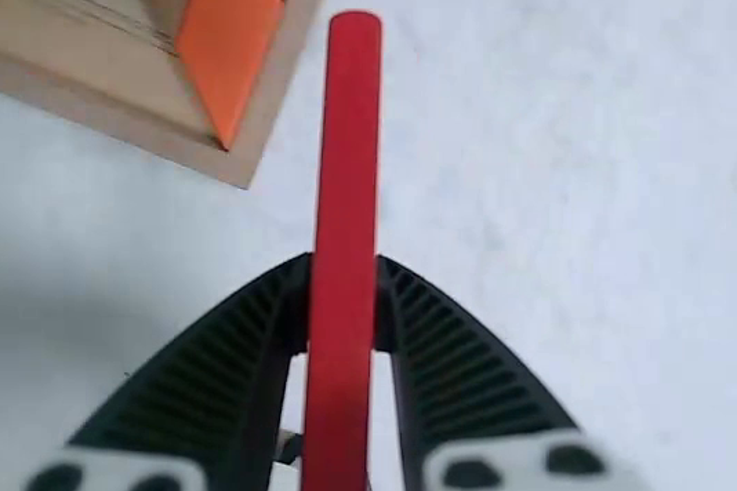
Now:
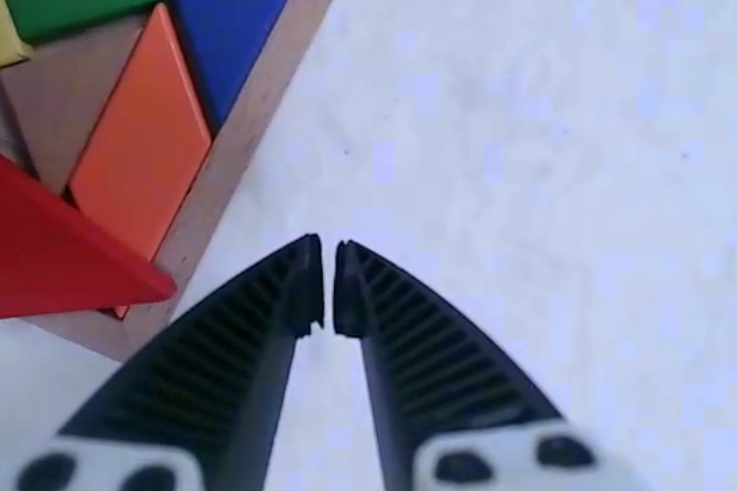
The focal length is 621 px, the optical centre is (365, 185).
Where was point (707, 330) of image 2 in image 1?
[707, 206]
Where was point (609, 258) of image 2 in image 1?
[634, 140]
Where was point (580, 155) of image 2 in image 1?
[625, 49]
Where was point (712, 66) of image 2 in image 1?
out of view
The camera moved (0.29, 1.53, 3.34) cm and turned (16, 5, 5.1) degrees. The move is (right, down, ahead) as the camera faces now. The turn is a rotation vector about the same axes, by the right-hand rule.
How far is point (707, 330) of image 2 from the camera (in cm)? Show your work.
Match in image 1: (707, 206)
Lens distortion: small
With the camera's turn undone = (707, 206) rotated by (-16, -5, -5.1) degrees = (660, 352)
Disparity in x = 660 - 707 = -47 px
Pixels from centre = 660 - 365 = 295 px
Depth = (focal length × move right - pixels from centre × move ahead) / disparity = (621 × 0.29 - 295 × 3.34) / (-47) = (180.09 - 985.3) / (-47) = -805.21 / (-47) = 17.1 cm
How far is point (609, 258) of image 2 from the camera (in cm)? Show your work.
Match in image 1: (634, 140)
Lens distortion: small
With the camera's turn undone = (634, 140) rotated by (-16, -5, -5.1) degrees = (578, 293)
Disparity in y = 293 - 258 = 35 px
Pixels from centre = 293 - 185 = 108 px
Depth = (focal length × move down - pixels from centre × move ahead) / disparity = (621 × 1.53 - 108 × 3.34) / 35 = (950.13 - 360.72) / 35 = 589.41 / 35 = 16.8 cm
